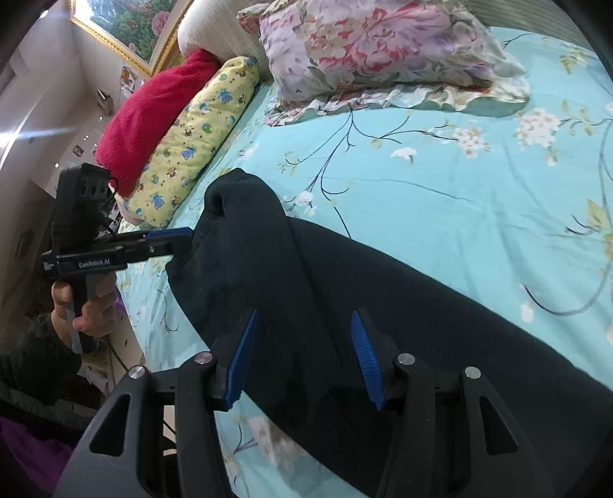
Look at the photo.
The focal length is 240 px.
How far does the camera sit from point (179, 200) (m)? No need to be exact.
0.50

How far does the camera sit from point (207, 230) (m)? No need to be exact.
0.36

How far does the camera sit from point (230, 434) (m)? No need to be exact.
0.19

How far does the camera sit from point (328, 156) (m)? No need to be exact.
0.28

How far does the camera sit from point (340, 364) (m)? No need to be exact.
0.15

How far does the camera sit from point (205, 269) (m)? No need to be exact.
0.31

